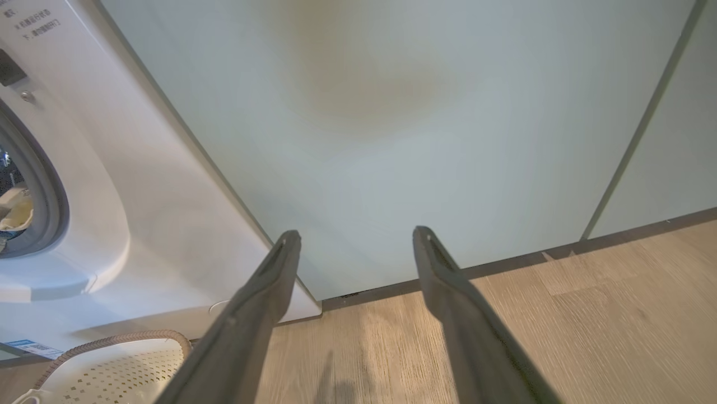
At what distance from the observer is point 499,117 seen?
0.793 ft

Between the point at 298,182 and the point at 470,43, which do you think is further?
the point at 298,182

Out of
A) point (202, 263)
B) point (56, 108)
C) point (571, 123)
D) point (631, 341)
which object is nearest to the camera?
point (56, 108)

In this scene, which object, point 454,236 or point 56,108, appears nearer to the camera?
point 56,108

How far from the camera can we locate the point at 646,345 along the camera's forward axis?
36.2 centimetres

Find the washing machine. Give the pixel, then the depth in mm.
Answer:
(139, 184), 247 mm

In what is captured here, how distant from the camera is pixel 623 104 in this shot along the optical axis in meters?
0.244

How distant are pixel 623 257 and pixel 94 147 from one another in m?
0.732

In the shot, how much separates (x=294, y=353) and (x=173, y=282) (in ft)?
0.770

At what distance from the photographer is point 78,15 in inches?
6.13

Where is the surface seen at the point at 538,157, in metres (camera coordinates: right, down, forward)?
(0.187, -0.046, 0.280)

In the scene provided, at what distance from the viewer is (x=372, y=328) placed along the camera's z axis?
470 millimetres

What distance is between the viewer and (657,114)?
0.255 meters

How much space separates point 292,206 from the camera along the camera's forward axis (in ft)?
0.943

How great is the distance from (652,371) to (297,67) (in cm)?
56.6

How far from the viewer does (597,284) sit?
436 millimetres

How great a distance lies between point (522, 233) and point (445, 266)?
34.8cm

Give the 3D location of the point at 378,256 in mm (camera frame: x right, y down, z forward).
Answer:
(28, 73, 370)
